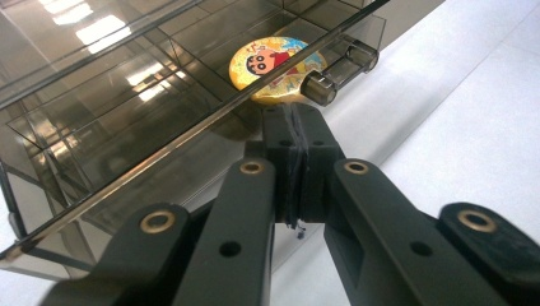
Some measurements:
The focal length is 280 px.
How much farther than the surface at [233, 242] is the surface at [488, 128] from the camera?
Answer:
~13.3 cm
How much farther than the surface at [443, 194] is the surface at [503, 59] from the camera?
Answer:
~5.8 cm
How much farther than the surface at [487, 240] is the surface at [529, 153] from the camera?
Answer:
~11.8 cm
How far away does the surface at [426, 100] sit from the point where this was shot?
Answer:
~20.6 cm
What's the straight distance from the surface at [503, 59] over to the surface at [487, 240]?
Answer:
~24.0 cm
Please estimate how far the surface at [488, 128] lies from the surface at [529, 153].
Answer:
~2.7 cm
